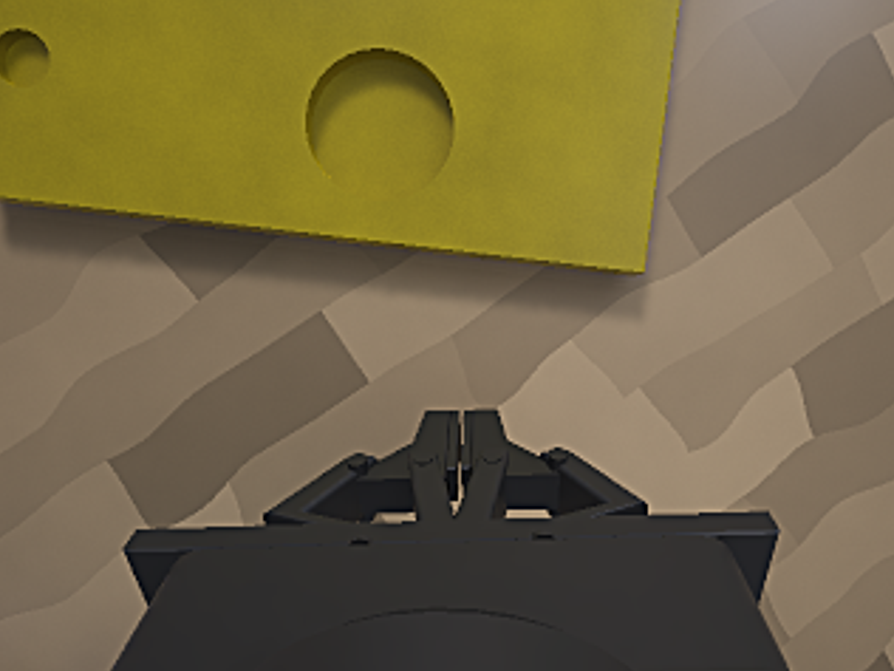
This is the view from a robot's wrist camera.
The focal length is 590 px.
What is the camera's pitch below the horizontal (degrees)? 87
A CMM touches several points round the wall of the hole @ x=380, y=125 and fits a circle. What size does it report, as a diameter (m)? 0.048
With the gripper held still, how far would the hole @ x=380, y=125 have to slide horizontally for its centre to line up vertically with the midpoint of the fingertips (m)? 0.094
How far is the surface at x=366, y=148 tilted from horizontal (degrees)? 0
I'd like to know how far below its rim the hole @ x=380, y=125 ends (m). 0.008
